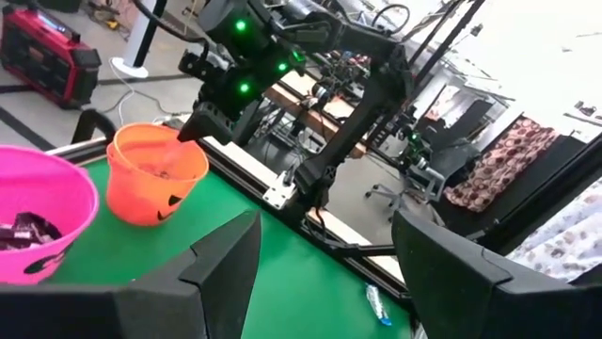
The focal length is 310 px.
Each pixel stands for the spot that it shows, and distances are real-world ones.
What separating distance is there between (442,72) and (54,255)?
5.255 m

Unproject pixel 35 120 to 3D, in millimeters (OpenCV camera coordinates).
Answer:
(-1474, -286, 1661)

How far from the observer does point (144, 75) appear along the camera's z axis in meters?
2.736

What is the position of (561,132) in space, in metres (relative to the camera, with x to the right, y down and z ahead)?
(2.716, -0.418, 3.168)

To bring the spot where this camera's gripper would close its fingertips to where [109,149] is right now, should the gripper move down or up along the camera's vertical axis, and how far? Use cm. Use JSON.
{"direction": "up", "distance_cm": 5.2}

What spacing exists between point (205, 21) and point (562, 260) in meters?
2.951

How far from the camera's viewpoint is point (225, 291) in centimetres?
7.1

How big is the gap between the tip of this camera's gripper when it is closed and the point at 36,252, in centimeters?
30.7

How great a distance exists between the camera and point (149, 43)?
267.1cm

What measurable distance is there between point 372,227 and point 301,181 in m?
2.399

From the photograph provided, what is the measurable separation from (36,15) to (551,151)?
445.2 cm

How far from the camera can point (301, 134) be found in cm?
310.4

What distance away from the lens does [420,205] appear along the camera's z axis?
412.9cm

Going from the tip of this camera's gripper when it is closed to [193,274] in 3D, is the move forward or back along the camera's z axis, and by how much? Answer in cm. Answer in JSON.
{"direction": "back", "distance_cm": 4.8}

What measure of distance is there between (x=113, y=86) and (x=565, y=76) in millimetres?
5175

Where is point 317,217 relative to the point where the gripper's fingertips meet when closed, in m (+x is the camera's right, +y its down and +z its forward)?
(0.026, 0.091, 0.640)

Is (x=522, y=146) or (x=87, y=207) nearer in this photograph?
(x=87, y=207)

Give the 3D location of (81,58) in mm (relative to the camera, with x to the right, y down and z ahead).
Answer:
(-1257, -642, 1711)

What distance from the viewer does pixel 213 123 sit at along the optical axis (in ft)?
1.274

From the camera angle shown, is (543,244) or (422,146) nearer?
(422,146)

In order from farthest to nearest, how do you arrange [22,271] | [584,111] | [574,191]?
[584,111] > [574,191] > [22,271]

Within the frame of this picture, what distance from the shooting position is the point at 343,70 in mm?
1753

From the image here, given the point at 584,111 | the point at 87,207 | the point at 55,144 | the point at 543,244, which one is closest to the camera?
the point at 87,207

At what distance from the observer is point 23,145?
1.497m

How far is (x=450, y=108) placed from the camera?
453.4 centimetres

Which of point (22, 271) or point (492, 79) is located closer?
point (22, 271)

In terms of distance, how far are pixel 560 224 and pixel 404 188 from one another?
1.700 metres
